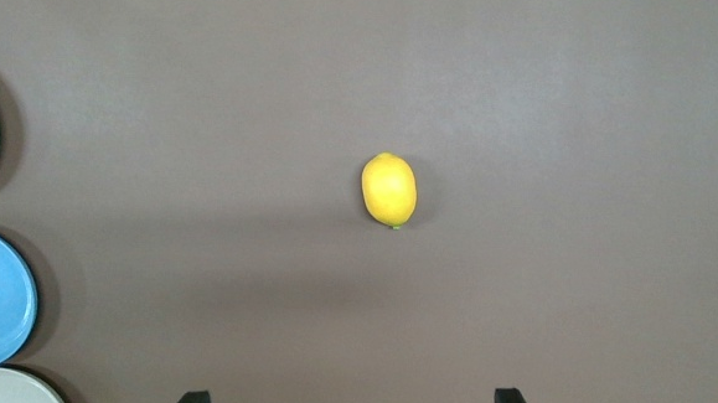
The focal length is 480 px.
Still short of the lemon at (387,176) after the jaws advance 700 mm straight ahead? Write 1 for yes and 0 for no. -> 0
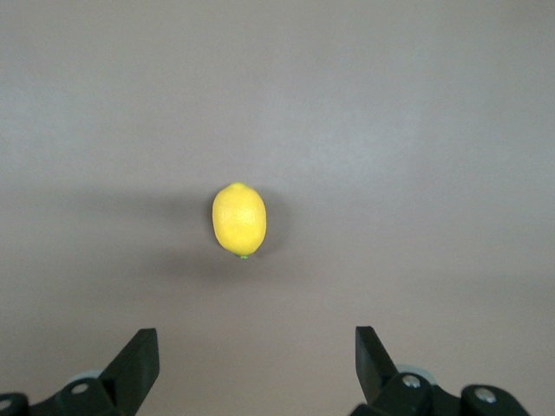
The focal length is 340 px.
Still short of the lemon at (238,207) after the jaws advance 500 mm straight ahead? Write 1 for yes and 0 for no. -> 0
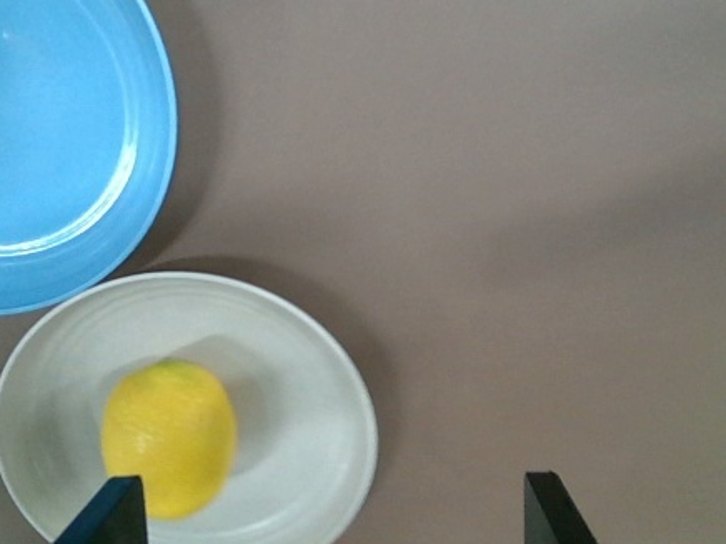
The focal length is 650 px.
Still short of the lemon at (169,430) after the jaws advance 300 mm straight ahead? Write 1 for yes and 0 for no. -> 0
